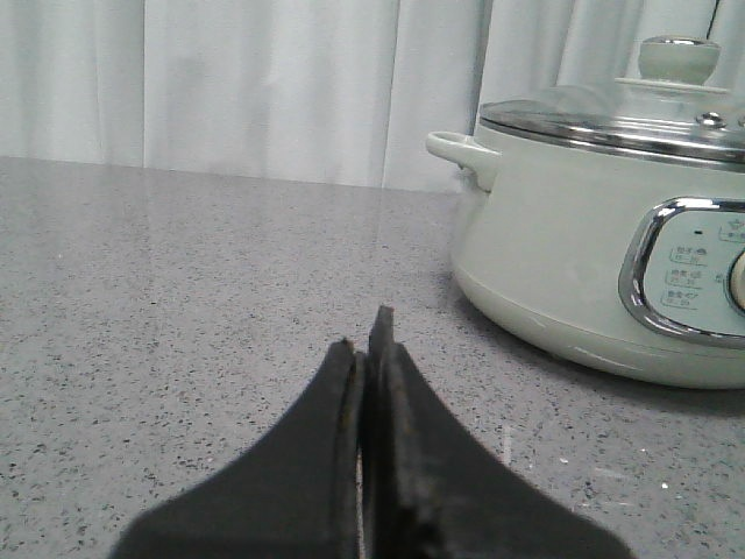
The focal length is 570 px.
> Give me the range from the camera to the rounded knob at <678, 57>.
Around 14 in
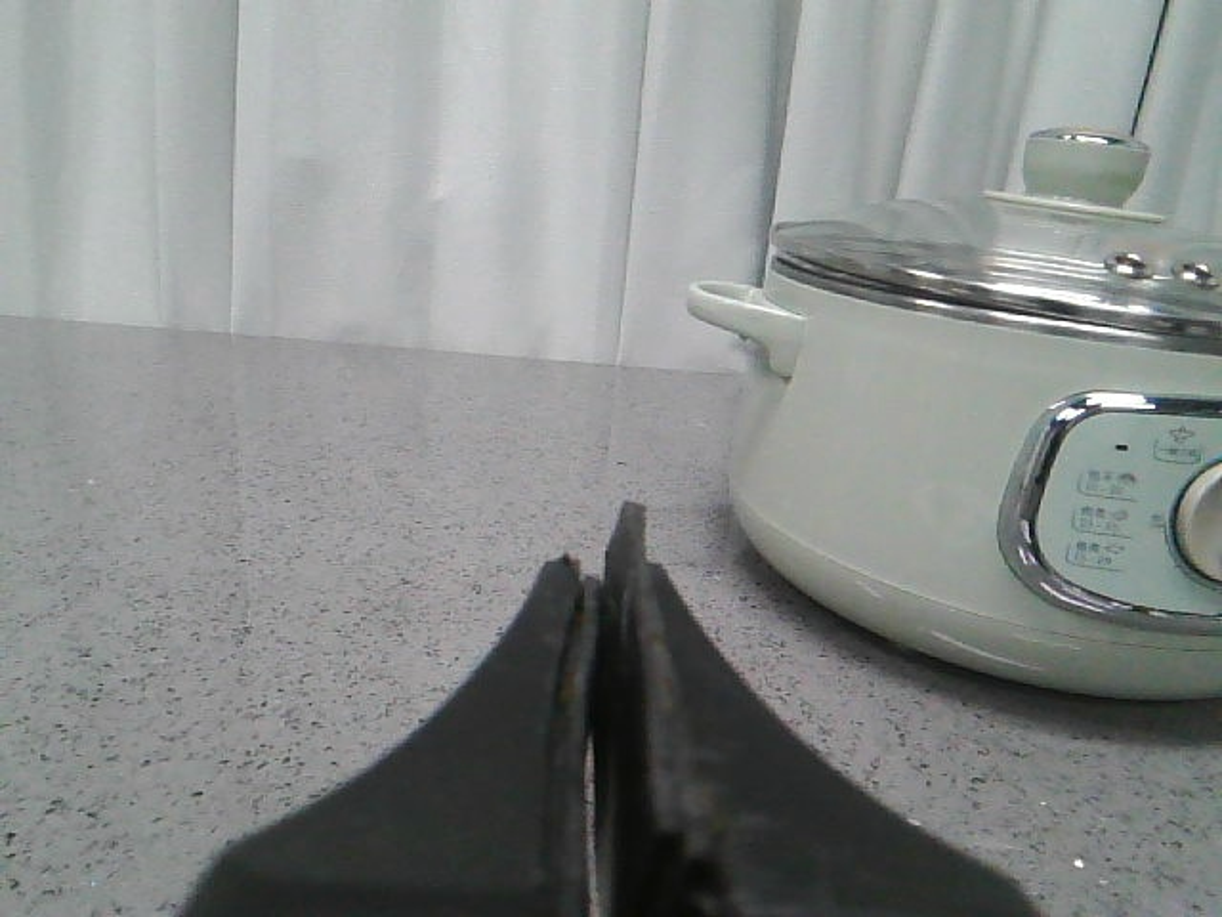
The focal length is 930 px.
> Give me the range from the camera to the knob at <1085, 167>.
Around 14 in
